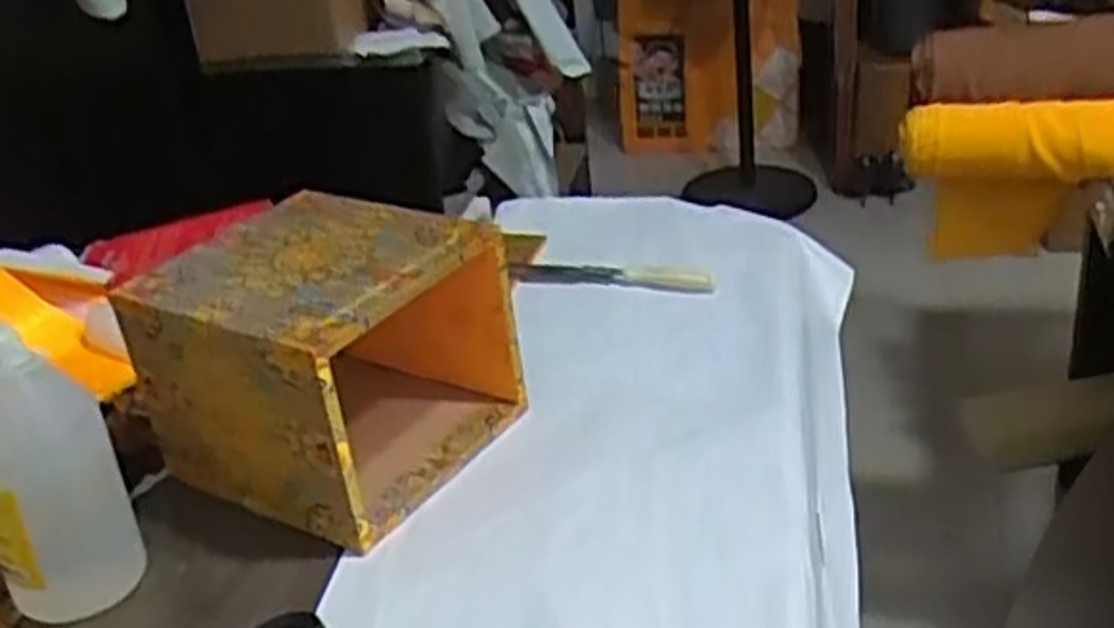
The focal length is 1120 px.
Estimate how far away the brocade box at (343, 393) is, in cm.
74.1
